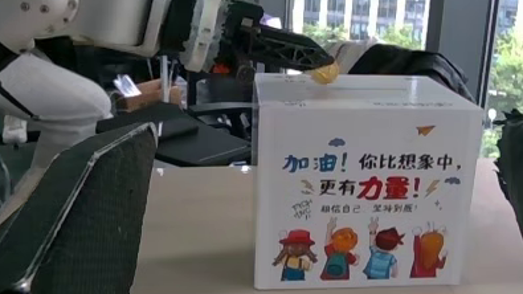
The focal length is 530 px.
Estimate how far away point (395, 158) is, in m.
0.375
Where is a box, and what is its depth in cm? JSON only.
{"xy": [366, 159], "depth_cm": 37.4}
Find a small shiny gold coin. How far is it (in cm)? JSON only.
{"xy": [325, 74], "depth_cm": 42.1}
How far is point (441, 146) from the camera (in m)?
0.378
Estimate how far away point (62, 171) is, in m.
0.074
